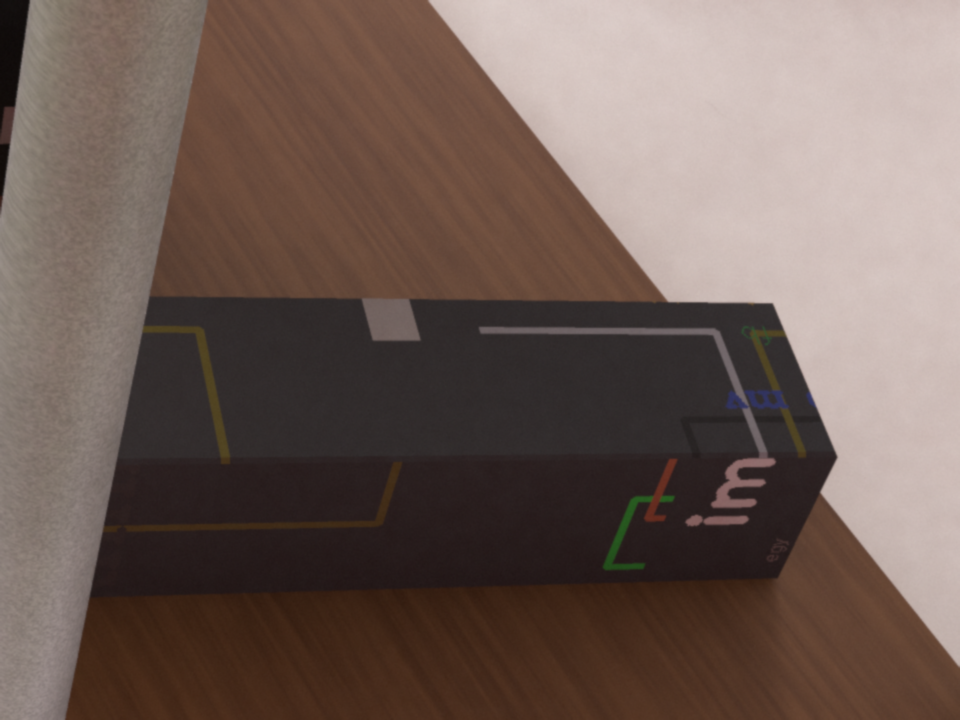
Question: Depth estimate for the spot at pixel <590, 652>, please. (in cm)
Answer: It's 49.9 cm away.

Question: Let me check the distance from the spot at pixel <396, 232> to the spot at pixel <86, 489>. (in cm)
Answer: ~30.1 cm

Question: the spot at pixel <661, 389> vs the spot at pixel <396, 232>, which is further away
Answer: I think the spot at pixel <396, 232>.

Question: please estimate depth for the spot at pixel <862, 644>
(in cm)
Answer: 51.8 cm, roughly.

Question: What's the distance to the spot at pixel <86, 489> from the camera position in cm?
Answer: Close to 27.7 cm.

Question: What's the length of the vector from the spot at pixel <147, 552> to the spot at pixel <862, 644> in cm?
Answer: Straight line: 15.1 cm.

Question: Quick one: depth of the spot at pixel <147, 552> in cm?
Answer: That's 47.2 cm.

